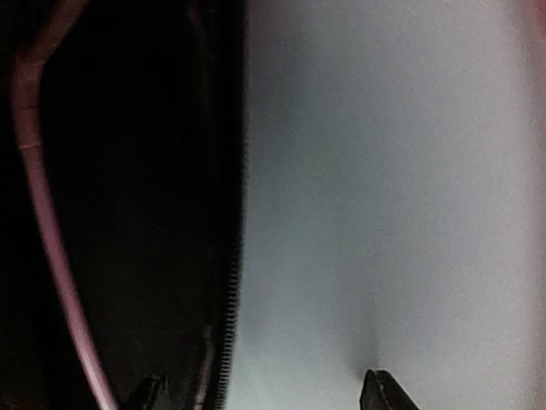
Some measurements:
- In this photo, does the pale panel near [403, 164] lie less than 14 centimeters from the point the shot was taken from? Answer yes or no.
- yes
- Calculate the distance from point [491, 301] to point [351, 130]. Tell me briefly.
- approx 5 centimeters
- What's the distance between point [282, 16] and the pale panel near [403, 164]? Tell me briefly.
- That's roughly 4 centimeters.
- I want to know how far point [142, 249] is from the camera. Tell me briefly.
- It's roughly 11 centimeters from the lens.
